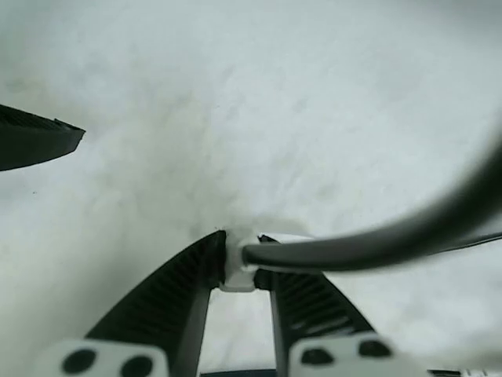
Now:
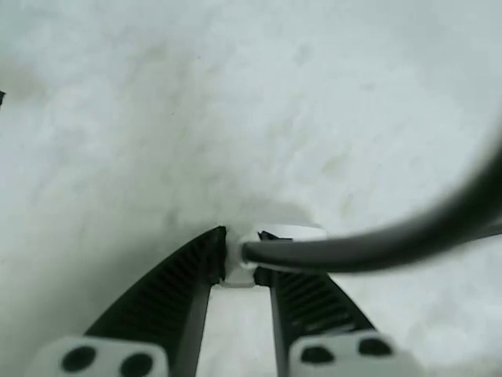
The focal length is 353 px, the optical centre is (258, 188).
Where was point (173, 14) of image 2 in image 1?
[198, 72]
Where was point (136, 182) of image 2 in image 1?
[166, 201]
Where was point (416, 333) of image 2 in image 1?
[395, 328]
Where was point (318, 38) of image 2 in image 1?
[313, 91]
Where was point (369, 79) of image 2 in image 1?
[354, 123]
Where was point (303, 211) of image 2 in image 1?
[301, 226]
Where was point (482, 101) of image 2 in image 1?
[446, 141]
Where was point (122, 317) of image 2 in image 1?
on the gripper
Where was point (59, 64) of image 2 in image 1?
[107, 108]
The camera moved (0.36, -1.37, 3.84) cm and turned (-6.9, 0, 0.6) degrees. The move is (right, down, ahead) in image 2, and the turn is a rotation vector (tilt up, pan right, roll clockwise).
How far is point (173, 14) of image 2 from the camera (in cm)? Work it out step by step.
Same point in image 1: (198, 72)
Lens distortion: small
Corrected for the turn = (198, 72) rotated by (6.9, 0, -0.6) degrees = (194, 23)
Disparity in x = 194 - 173 = 21 px
Pixels from centre = 194 - 258 = -64 px
Depth = (focal length · move right - pixels from centre · move ahead) / disparity = (353 · 0.36 - (-64) · 3.84) / 21 = (127.08 - (-245.76)) / 21 = 372.84 / 21 = 17.8 cm
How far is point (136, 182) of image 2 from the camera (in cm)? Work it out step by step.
Same point in image 1: (166, 201)
Lens distortion: small
Corrected for the turn = (166, 201) rotated by (6.9, 0, -0.6) degrees = (166, 159)
Disparity in x = 166 - 136 = 30 px
Pixels from centre = 166 - 258 = -92 px
Depth = (focal length · move right - pixels from centre · move ahead) / disparity = (353 · 0.36 - (-92) · 3.84) / 30 = (127.08 - (-353.28)) / 30 = 480.36 / 30 = 16.0 cm
